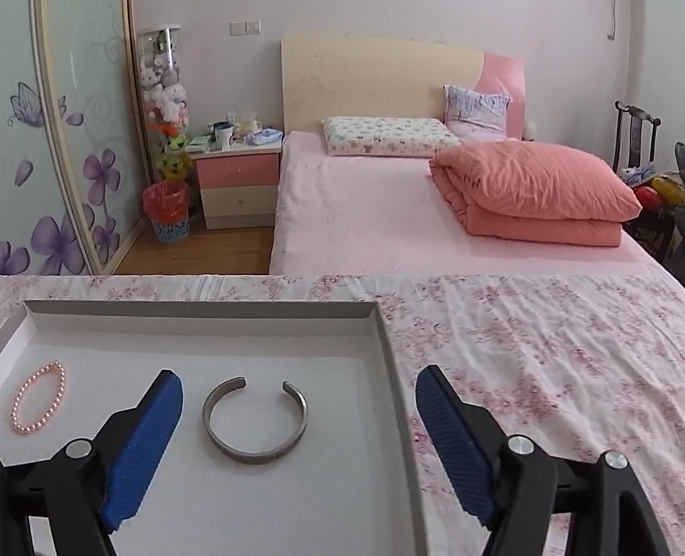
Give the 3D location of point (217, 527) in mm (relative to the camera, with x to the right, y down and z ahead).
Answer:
(-63, 136, 156)

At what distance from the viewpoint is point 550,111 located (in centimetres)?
202.3

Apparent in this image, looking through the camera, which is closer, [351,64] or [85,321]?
[85,321]

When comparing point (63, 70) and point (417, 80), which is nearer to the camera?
point (63, 70)

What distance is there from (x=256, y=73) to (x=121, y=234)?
3.829 feet

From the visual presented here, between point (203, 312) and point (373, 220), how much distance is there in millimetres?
906

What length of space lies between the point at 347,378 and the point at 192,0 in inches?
86.20

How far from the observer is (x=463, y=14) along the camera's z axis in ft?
5.467

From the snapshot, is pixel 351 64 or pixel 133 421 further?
pixel 351 64

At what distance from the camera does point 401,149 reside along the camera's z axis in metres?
1.613

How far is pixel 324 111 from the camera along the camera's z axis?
1887mm

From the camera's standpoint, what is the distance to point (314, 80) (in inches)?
70.60

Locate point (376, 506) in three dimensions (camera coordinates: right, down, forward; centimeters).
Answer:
(2.2, 12.6, 17.4)

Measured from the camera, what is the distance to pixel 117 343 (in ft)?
0.845

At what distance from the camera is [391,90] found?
185.6 centimetres

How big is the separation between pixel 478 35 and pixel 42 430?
8.047 feet

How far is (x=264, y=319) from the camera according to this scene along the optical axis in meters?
0.274

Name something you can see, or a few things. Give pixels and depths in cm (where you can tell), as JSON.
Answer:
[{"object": "silver cuff bangle", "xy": [255, 421]}, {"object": "bed", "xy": [420, 212], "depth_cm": 119.1}, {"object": "pink floral cloth", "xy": [568, 354], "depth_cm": 27.5}, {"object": "tray", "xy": [200, 310], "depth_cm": 26.7}]
